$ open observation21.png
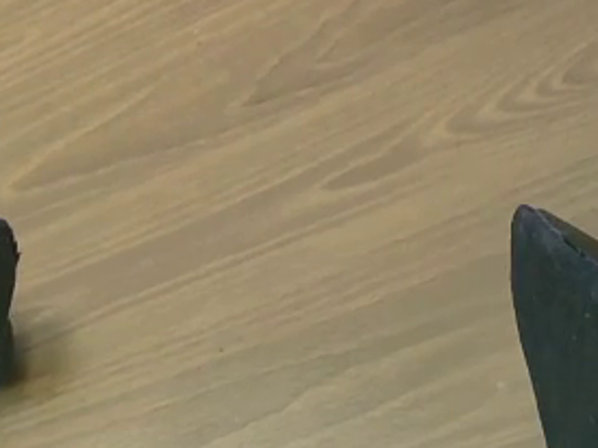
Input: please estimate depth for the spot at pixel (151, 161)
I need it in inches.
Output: 16.2 inches.
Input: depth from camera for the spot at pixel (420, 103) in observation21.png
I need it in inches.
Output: 14.6 inches.
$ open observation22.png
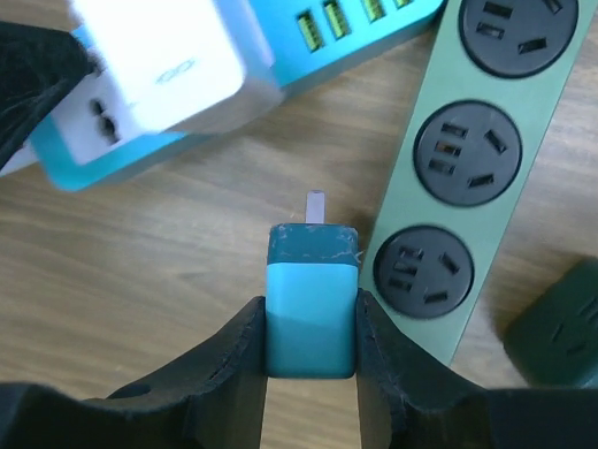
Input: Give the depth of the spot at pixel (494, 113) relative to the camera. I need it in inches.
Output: 5.8 inches.
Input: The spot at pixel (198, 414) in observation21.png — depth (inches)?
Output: 13.9 inches.
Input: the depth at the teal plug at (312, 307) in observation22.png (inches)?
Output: 5.0 inches.
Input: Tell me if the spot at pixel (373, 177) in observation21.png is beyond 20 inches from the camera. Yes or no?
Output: No.
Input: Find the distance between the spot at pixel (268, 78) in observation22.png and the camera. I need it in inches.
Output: 5.2 inches.
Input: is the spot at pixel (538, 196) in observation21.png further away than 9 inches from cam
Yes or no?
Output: Yes.
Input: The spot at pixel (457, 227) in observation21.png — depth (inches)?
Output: 13.5 inches.
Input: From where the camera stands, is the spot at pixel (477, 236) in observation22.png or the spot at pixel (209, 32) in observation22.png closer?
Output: The spot at pixel (209, 32) in observation22.png.
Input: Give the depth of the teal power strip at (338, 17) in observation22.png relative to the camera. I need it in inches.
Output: 6.0 inches.
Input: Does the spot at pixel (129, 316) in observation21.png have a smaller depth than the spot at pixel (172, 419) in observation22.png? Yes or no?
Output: No.
